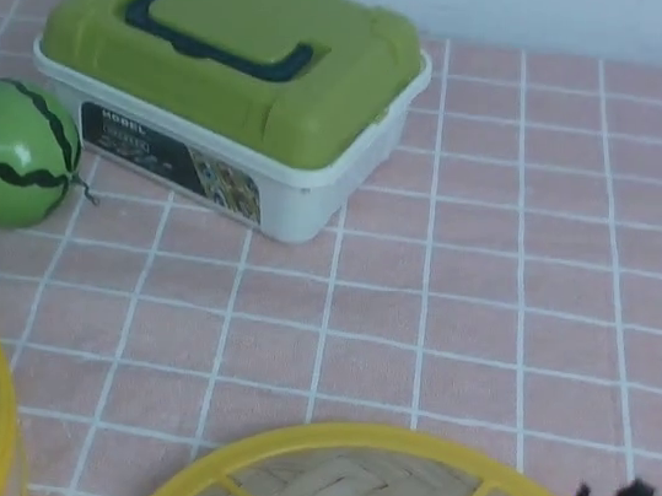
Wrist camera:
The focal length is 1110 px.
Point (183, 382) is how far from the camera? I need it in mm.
533 millimetres

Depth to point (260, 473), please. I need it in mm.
474 millimetres

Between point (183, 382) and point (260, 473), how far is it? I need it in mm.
78 millimetres

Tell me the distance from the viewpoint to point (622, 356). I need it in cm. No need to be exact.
58 centimetres

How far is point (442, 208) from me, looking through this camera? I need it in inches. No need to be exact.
26 inches

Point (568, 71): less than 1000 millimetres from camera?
yes

